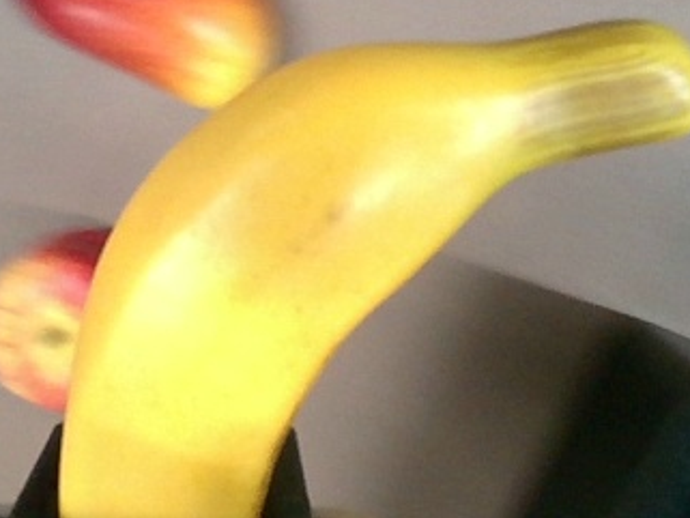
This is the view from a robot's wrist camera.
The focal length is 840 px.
Give a pixel on an apple, and its distance along the optical axis in centimeters.
column 35, row 314, 30 centimeters

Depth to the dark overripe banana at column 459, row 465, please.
I can't see the dark overripe banana here.

